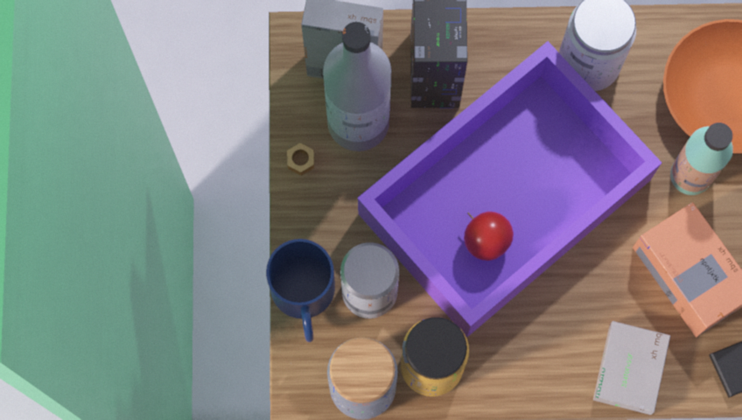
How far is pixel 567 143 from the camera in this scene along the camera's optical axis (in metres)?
1.966

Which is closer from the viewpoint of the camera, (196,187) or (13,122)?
(13,122)

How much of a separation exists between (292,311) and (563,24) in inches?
19.81

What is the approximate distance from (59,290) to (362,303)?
0.367 meters

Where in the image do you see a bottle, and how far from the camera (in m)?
[357, 90], 1.769 m

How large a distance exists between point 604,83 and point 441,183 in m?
0.234

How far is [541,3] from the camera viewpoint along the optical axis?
118.93 inches

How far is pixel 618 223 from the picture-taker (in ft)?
6.375

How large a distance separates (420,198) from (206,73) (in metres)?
1.127

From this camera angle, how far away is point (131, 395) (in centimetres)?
210.4

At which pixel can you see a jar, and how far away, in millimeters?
[434, 356], 1770 millimeters

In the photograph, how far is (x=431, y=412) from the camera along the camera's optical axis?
1.886 meters

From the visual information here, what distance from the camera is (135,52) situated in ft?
9.831

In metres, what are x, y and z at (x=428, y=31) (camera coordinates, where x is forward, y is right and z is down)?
(1.826, 0.065, -0.203)

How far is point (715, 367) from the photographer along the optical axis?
6.213 ft

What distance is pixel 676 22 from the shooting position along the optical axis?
2008 millimetres

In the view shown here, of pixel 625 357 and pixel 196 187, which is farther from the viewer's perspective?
pixel 196 187

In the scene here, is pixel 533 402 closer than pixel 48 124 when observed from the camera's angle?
No

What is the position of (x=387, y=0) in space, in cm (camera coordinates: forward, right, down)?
(302.2, 3.1, -39.6)
